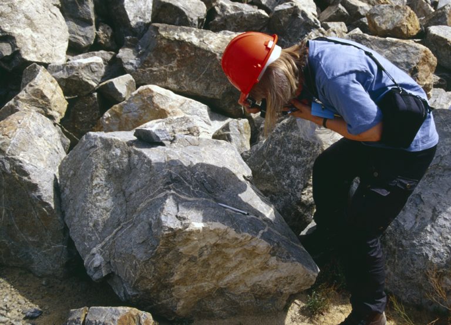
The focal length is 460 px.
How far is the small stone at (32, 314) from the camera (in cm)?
377.9
